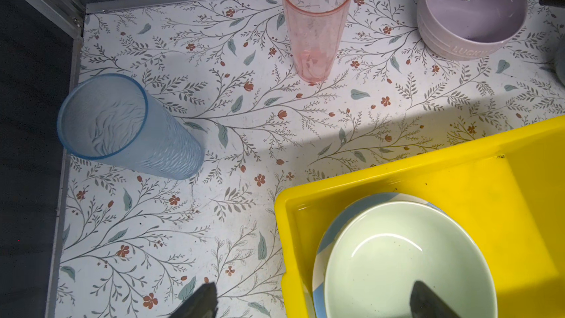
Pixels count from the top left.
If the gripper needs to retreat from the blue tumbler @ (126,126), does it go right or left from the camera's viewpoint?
right

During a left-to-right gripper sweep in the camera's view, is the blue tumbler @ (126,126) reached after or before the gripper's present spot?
before

